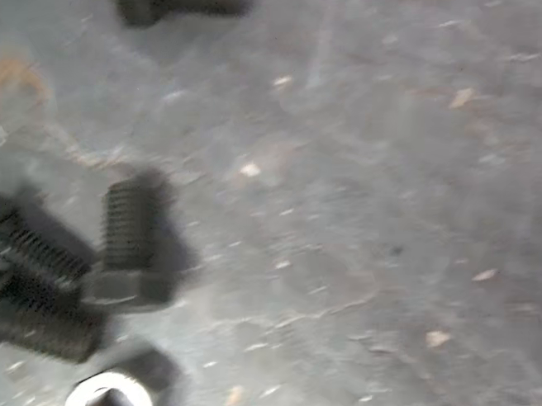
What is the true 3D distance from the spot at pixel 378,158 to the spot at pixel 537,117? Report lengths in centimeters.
5.3 centimeters

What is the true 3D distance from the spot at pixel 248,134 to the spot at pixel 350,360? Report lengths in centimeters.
7.3 centimeters

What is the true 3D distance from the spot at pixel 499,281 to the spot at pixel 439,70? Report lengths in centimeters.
6.6 centimeters

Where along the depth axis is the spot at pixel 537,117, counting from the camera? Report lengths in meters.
0.169 meters

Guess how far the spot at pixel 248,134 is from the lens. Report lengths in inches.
7.2 inches

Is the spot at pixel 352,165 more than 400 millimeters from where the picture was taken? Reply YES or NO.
NO

